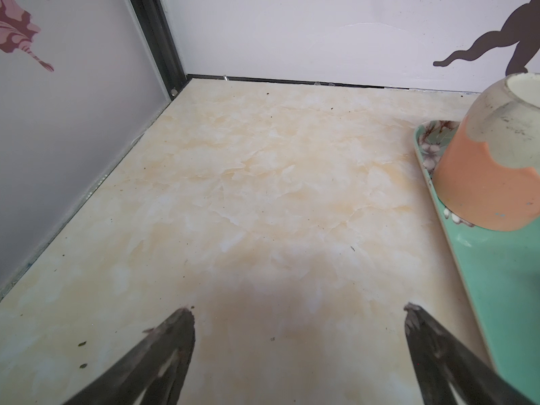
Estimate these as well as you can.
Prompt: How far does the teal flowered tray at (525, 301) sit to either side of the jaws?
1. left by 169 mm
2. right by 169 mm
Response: 2

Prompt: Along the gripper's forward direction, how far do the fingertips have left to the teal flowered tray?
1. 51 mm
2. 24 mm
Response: 1

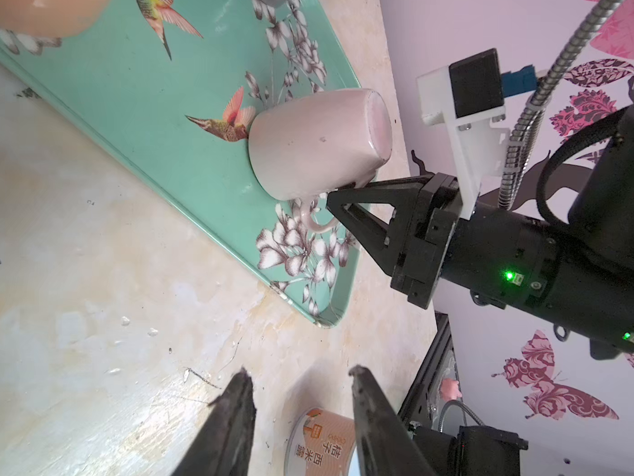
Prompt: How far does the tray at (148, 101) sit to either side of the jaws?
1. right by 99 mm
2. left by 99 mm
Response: 2

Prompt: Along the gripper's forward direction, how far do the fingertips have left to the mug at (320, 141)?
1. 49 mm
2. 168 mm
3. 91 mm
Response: 2

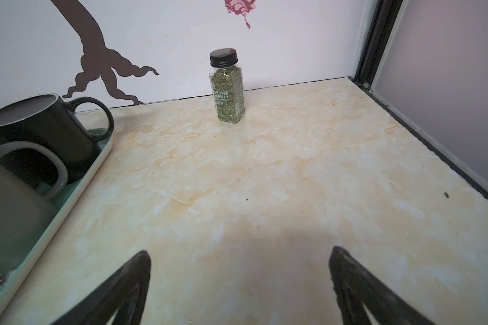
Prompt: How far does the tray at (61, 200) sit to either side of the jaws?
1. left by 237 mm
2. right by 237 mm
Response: 1

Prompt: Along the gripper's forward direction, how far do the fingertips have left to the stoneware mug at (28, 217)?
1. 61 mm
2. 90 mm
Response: 2

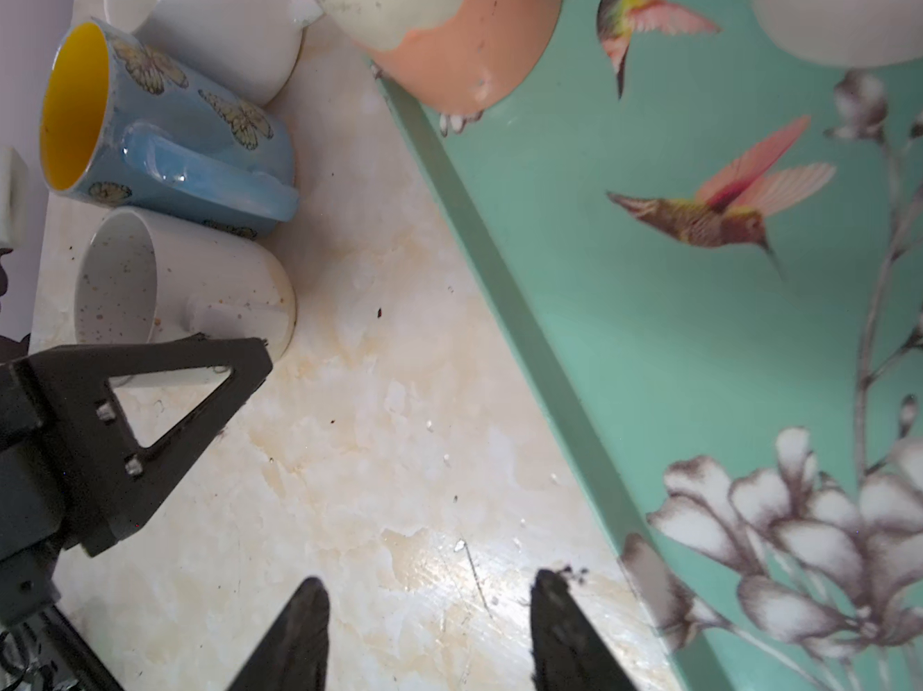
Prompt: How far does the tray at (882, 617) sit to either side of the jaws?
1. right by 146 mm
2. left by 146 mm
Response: 1

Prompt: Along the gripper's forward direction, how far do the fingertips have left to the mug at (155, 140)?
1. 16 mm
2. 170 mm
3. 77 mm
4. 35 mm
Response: 2

